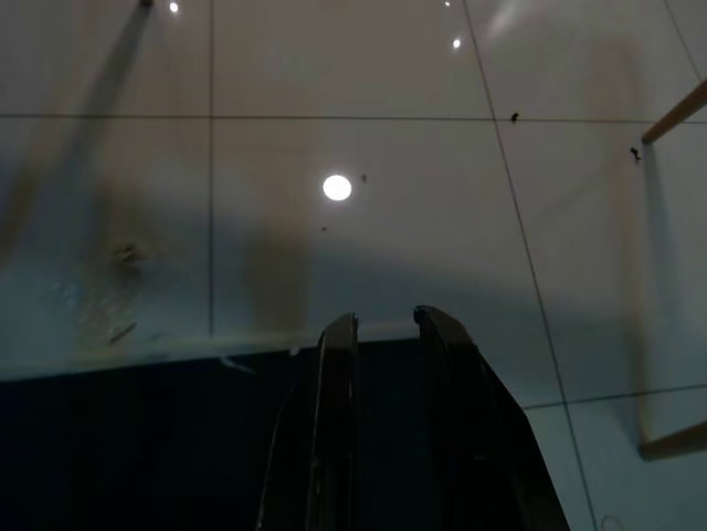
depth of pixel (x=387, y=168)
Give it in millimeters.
840
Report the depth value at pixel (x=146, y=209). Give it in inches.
30.4
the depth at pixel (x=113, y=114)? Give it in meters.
0.816
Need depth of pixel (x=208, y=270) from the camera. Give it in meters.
0.746
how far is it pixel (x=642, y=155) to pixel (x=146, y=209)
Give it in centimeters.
97.8
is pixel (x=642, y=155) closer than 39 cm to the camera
No
